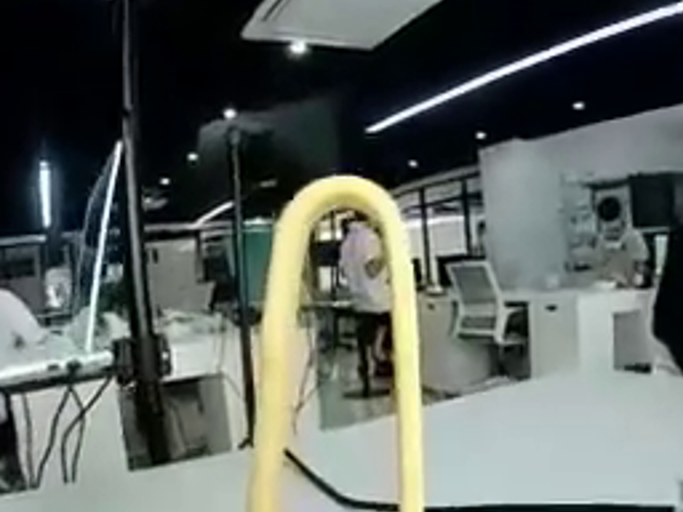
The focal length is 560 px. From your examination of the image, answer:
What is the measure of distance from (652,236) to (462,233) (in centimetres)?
238.8

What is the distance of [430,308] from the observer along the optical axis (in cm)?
421.5

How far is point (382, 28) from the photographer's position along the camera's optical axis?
10.946 ft

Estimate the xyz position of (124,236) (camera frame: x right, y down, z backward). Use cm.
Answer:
(-31.0, -3.6, -76.6)

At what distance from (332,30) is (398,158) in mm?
2361

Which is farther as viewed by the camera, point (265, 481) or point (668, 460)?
point (668, 460)

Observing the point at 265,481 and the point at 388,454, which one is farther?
the point at 388,454

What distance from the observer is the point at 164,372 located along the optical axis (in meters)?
0.758

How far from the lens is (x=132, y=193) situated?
2.436 ft

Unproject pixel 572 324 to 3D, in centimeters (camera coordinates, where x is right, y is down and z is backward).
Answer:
(132.8, 35.8, -302.5)

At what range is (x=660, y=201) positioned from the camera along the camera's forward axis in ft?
10.545

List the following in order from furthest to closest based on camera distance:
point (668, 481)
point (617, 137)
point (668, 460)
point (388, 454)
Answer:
1. point (617, 137)
2. point (388, 454)
3. point (668, 460)
4. point (668, 481)

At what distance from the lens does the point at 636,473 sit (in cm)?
40.7

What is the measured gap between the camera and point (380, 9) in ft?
10.105

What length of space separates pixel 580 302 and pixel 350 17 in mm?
2139

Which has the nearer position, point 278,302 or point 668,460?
point 278,302

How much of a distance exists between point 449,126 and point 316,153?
382.8 cm

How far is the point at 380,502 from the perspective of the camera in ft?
1.258

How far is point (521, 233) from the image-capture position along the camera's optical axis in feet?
17.679

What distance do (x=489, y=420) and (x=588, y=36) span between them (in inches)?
143.84

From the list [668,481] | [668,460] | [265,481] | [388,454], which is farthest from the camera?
[388,454]

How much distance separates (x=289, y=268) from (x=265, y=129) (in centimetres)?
186.8

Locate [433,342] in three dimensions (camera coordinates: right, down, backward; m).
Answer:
(0.699, 0.648, -4.186)
